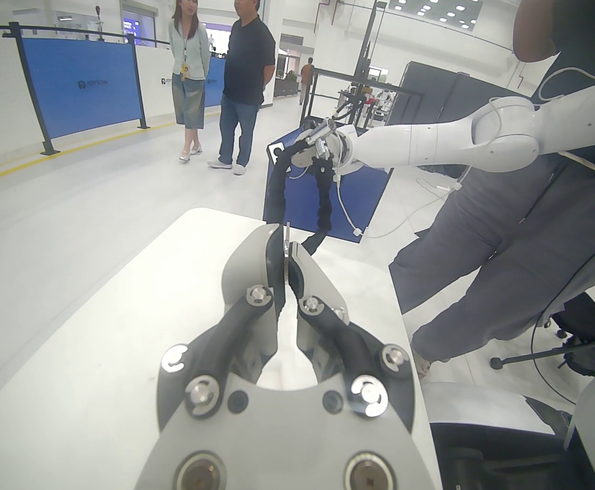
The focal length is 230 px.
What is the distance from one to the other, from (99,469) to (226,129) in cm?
255.3

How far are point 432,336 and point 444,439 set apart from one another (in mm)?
339

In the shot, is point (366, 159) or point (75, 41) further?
point (75, 41)

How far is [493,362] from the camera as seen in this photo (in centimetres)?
117.1

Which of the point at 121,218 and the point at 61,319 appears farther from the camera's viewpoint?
the point at 121,218

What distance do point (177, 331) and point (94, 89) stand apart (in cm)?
356.9

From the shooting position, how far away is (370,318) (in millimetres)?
470

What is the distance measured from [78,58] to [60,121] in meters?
0.71

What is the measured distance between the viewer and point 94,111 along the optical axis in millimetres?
2474

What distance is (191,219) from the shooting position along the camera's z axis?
0.62 metres

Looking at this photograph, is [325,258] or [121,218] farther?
[121,218]

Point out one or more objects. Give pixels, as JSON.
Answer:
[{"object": "lock", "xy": [288, 253]}]

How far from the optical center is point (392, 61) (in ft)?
16.32

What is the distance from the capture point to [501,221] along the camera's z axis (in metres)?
0.59

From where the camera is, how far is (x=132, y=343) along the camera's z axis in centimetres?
33.2

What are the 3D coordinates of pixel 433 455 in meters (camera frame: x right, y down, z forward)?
(0.190, 0.293, 0.293)

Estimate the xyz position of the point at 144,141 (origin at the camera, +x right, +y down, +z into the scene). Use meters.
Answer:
(-2.041, -1.385, 2.855)

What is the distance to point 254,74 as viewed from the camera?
1.92m
